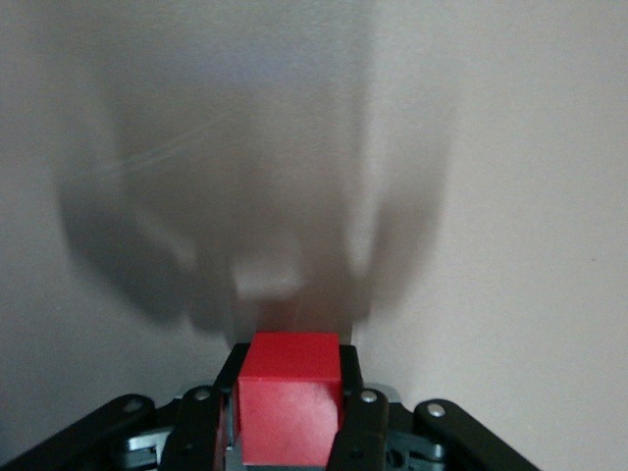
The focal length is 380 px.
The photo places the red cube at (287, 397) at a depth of 13cm.
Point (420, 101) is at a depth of 13cm.
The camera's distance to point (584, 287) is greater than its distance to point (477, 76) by 3cm.
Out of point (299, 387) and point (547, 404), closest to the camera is point (299, 387).
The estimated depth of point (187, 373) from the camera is 17cm.
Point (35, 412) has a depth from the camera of 18cm.
